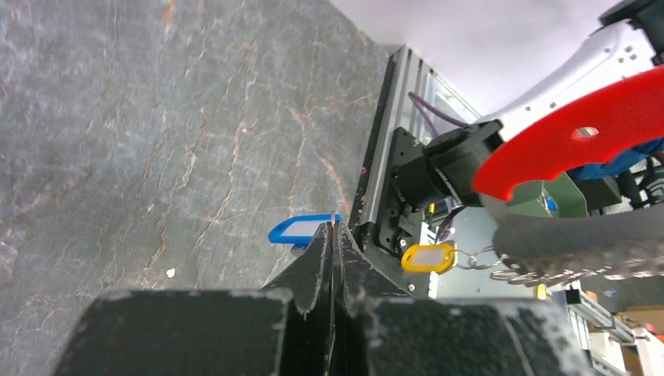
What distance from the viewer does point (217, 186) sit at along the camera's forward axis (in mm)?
313

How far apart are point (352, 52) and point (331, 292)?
49.8 cm

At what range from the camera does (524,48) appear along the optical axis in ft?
1.914

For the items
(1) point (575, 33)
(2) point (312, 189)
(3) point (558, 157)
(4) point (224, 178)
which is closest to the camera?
(3) point (558, 157)

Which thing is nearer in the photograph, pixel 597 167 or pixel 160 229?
pixel 160 229

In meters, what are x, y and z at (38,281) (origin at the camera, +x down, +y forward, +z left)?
(0.060, 0.217, 0.194)

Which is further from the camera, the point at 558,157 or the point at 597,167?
the point at 597,167

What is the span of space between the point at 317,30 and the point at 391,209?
27.9 cm

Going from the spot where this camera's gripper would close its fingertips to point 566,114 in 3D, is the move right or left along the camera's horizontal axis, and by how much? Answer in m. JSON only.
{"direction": "right", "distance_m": 0.094}

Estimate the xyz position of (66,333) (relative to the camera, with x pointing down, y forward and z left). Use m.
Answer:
(0.094, 0.217, 0.175)

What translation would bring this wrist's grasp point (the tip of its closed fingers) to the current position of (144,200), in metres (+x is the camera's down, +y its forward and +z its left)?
(-0.009, 0.123, 0.154)

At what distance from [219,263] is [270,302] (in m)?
0.280

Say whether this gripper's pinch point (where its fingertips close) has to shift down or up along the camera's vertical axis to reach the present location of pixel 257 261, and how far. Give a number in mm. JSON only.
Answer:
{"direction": "down", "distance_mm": 48}

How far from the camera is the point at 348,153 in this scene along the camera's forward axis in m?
0.435

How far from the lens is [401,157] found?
0.483 m

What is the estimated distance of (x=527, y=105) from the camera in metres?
0.357

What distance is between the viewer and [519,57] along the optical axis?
601 mm

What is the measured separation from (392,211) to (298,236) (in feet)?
0.928

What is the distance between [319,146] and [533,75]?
0.476 metres

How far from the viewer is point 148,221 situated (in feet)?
0.880

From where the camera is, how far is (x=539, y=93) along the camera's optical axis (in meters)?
0.366

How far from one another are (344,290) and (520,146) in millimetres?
116

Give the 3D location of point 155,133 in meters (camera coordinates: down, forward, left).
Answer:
(-0.048, 0.296, 0.160)

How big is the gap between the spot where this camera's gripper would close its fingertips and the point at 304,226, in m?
0.025

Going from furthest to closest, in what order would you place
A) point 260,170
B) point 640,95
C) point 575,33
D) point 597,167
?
point 597,167 > point 575,33 > point 260,170 > point 640,95

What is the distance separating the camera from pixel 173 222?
0.279 meters
